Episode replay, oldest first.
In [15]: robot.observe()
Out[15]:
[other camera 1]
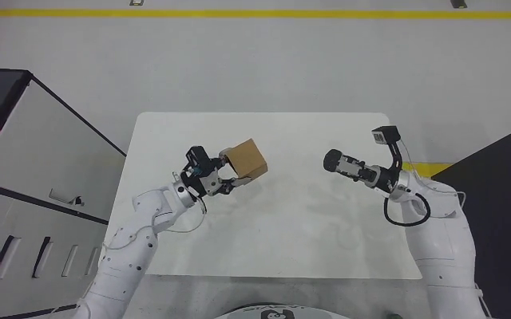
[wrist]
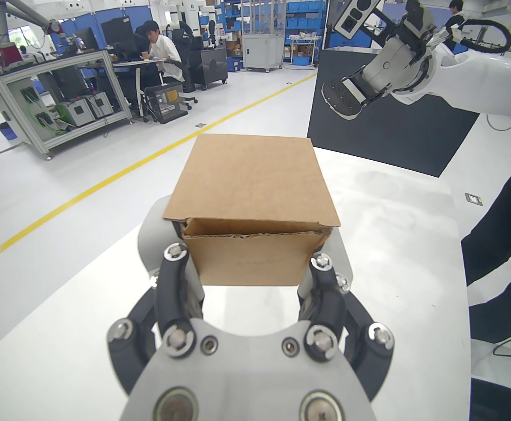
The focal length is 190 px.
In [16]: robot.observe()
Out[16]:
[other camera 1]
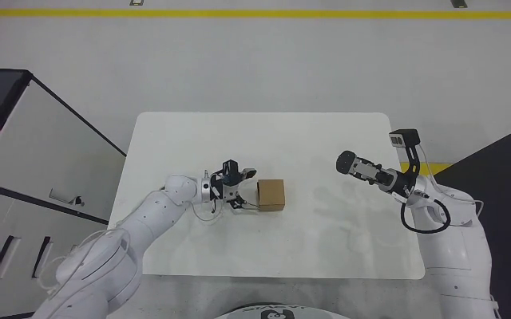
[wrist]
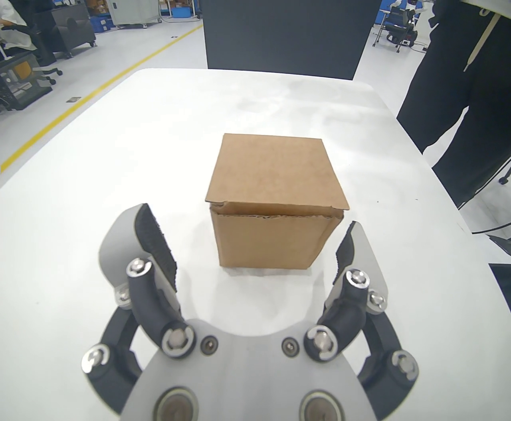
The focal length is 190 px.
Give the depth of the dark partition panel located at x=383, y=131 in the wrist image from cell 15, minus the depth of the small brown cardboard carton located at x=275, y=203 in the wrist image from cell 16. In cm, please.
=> 83.7
